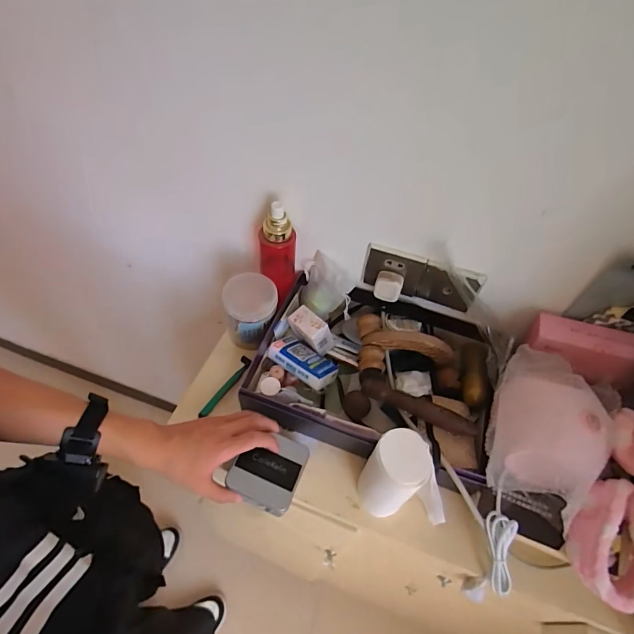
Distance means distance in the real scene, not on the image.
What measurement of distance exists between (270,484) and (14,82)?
954mm

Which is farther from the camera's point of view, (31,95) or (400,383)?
(31,95)

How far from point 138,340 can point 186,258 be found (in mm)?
418

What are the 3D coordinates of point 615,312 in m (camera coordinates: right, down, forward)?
(0.404, -0.007, 0.542)

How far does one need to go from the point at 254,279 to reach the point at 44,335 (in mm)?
1091

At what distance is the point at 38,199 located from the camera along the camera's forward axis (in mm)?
1069

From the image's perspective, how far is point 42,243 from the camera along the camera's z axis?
3.803ft

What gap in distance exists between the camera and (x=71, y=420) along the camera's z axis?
427mm

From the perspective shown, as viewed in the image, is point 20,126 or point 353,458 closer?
point 353,458

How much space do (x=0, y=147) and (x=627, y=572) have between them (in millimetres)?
1409

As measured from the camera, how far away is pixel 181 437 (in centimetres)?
47.7

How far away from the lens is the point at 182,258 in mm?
1147

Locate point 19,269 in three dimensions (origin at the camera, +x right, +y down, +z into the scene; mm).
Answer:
(-919, -145, 1223)

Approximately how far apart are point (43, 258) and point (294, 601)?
1421 millimetres

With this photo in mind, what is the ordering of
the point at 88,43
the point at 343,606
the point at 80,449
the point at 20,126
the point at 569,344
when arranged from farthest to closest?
the point at 343,606
the point at 20,126
the point at 88,43
the point at 569,344
the point at 80,449

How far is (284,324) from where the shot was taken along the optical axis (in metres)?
0.66

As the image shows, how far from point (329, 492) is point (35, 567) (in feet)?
1.08

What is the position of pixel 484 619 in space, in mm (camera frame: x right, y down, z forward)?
(481, 868, 1152)

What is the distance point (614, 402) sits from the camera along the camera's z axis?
0.53 m

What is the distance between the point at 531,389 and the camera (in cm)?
49.4

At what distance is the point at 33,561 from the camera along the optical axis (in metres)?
0.34

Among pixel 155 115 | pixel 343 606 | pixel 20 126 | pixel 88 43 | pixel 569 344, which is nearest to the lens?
pixel 569 344

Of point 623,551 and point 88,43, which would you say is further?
point 88,43
